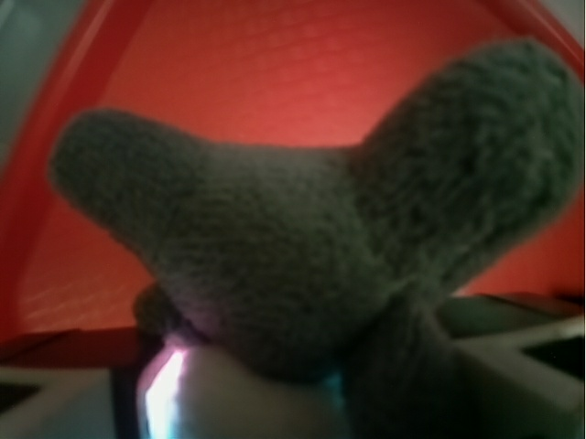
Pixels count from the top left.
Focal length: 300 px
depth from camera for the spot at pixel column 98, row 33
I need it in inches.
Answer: 5.1 in
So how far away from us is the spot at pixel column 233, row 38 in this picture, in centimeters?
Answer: 13.3 cm
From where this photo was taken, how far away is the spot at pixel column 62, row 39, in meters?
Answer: 0.130 m
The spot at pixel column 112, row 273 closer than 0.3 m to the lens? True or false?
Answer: true
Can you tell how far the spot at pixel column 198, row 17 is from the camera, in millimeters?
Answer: 131 mm
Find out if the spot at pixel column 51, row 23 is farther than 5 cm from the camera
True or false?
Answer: true
